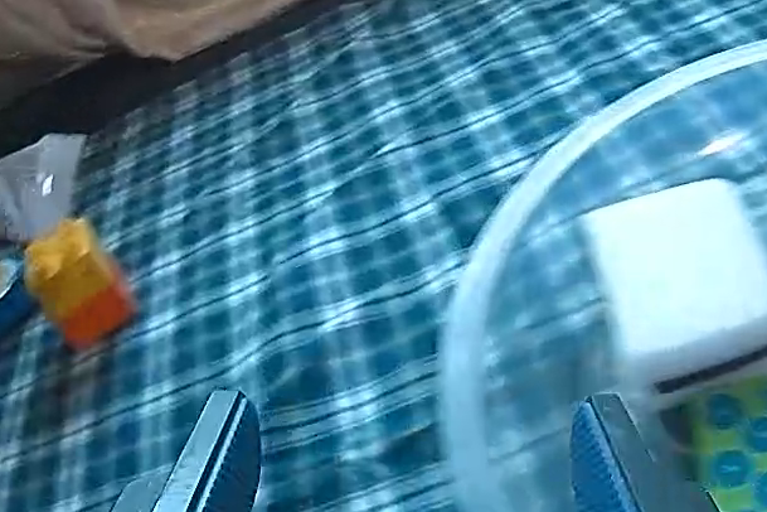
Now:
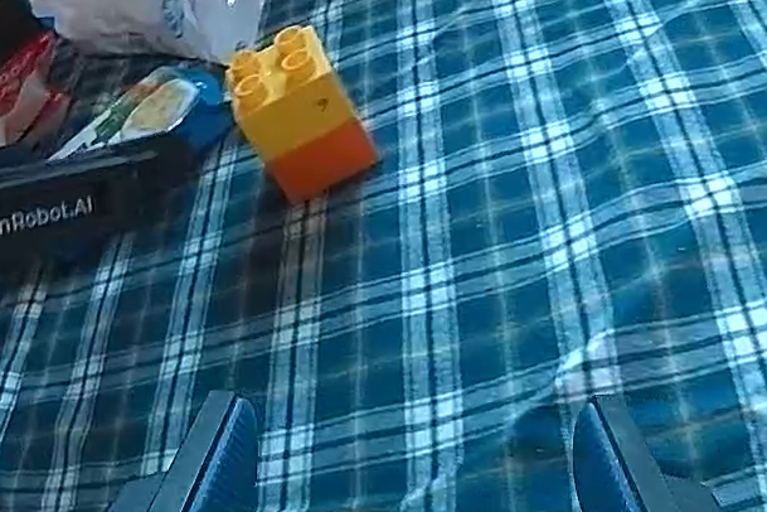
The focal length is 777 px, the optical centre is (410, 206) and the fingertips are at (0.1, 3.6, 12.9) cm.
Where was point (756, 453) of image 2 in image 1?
[346, 487]
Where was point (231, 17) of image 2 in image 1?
[47, 207]
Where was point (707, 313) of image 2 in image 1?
[324, 398]
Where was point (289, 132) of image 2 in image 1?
[69, 296]
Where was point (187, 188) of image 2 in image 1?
[14, 341]
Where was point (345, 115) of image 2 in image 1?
[107, 280]
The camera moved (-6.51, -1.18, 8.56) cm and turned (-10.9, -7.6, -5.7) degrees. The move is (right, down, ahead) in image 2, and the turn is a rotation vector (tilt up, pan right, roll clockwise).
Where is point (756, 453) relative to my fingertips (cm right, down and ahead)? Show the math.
Same point in image 1: (346, 487)
Lens distortion: too large to triangulate
Estimated depth: about 14.1 cm
Right of the camera: about 7.0 cm
Down from the camera: about 5.0 cm
From the fingertips = (right, down, depth) - fingertips = (7.0, 5.0, 14.1) - (0.1, 3.6, 12.9) = (6.9, 1.4, 1.2) cm
Would the fingertips close on that exact spot? no
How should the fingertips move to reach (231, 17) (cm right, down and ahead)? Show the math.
Same point in image 1: (47, 207)
Lens distortion: too large to triangulate
Estimated depth: about 32.1 cm
Right of the camera: about -7.7 cm
Down from the camera: about -8.1 cm
From the fingertips = (right, down, depth) - fingertips = (-7.7, -8.1, 32.1) - (0.1, 3.6, 12.9) = (-7.8, -11.7, 19.2) cm
Would the fingertips close on that exact spot? no
